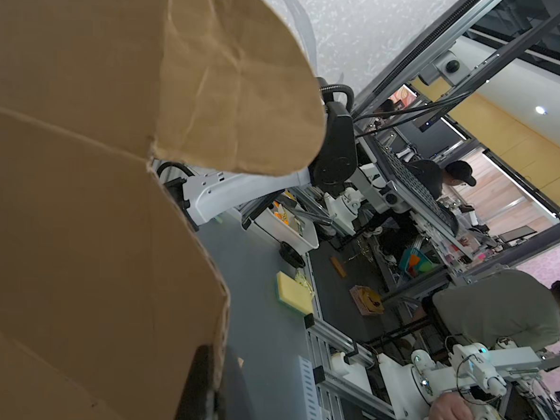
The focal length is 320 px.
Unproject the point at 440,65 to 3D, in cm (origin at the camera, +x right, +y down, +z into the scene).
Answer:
(33.0, -28.9, 73.2)

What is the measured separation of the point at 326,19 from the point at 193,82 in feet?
2.285

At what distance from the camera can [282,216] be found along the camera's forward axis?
958mm

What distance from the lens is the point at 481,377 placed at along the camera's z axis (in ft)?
2.752

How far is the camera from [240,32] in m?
0.066

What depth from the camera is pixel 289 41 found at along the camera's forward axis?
0.069 metres

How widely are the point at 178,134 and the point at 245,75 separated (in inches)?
0.79

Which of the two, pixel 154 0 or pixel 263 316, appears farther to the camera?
pixel 263 316

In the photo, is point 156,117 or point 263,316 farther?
point 263,316

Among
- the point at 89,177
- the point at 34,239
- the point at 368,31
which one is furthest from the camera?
the point at 368,31

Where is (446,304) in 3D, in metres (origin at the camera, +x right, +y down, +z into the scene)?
(1.169, 0.624, 2.667)

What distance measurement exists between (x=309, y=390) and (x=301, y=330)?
4.98 inches

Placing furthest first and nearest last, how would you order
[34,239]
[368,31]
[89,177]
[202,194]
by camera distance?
[368,31] → [202,194] → [34,239] → [89,177]

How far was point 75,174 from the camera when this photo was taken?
0.083m

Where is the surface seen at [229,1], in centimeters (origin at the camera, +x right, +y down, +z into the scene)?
(-1.1, -4.1, 6.3)

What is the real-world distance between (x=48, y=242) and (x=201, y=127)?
0.080m

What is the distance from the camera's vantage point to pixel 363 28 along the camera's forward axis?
684 millimetres

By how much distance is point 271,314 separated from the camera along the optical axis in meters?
0.760

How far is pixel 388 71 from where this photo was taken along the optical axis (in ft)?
2.411

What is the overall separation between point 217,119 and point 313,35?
693mm

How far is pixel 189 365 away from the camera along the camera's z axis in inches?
4.12

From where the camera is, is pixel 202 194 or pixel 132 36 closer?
pixel 132 36

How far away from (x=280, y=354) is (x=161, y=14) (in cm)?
71.9
